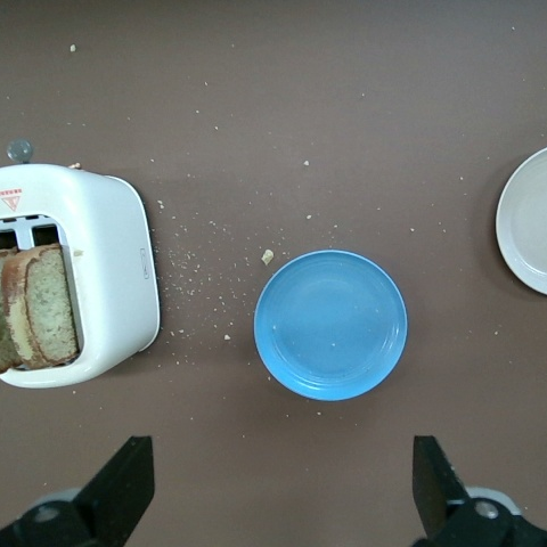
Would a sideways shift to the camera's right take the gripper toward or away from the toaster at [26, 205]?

away from

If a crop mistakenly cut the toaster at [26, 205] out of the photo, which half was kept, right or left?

right

